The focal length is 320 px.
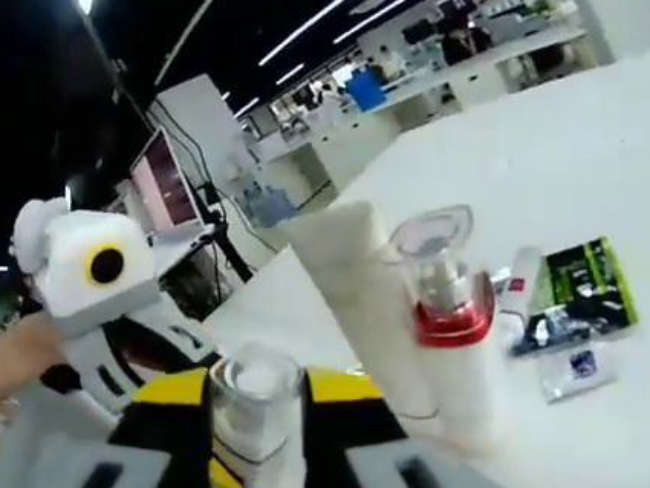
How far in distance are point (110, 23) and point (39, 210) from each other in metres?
3.306

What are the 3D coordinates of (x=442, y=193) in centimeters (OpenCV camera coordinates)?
(21.4, -8.6, 54.8)

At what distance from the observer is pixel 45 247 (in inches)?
5.21

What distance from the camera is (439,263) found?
0.398 feet

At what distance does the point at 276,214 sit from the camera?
364.1cm

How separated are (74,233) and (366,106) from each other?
9.700 feet

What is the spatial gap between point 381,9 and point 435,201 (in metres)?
5.184

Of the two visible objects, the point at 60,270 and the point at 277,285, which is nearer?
the point at 60,270

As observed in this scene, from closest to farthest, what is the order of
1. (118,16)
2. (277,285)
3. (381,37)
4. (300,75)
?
1. (277,285)
2. (118,16)
3. (381,37)
4. (300,75)

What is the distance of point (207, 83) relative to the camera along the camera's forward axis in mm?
4278

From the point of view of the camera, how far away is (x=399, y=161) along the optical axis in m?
0.851

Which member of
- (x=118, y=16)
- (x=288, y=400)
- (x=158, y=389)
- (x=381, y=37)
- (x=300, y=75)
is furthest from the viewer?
(x=300, y=75)

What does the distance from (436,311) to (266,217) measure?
3623 millimetres

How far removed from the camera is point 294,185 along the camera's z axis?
3.776 metres

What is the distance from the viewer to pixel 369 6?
422.0 cm

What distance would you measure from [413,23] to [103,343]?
539.4 cm

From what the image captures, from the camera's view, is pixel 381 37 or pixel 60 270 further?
pixel 381 37

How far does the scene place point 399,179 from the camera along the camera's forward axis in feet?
2.405

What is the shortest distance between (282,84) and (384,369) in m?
5.714

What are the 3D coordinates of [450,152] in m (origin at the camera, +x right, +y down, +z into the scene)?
(0.304, -0.208, 0.700)

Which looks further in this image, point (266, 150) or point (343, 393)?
point (266, 150)

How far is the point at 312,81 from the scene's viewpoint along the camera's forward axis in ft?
16.062

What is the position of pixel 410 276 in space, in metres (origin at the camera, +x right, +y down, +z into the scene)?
(0.037, 0.014, 0.134)
